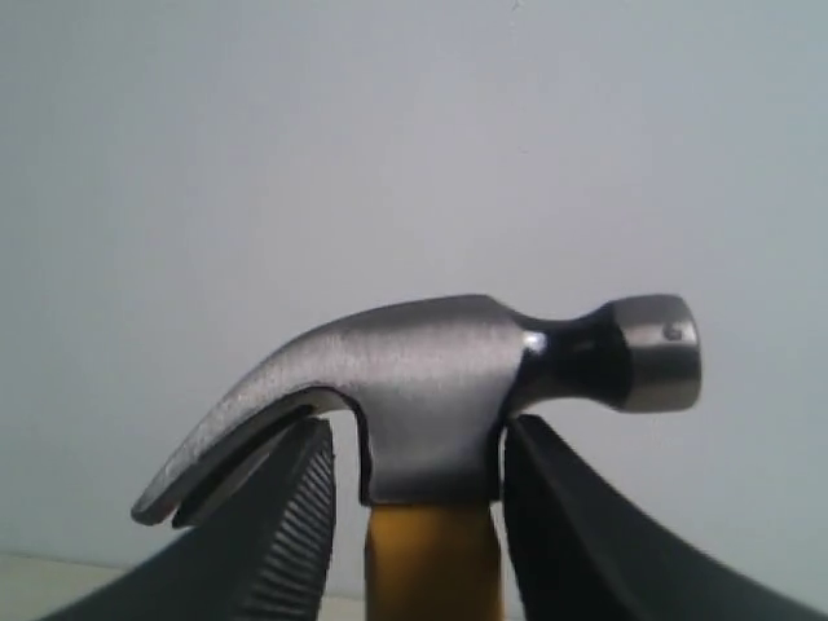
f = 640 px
The hammer handle — how much sideways and how much up or down to line up? Use inches. Answer in a sentence.
Pointing the fingers straight at the hammer handle calls for a shift of 0.1 in to the right and 0.3 in down.
What's the camera depth reading for the hammer handle? Use inches. Answer in a sentence.
The hammer handle appears at a camera distance of 4.3 in.
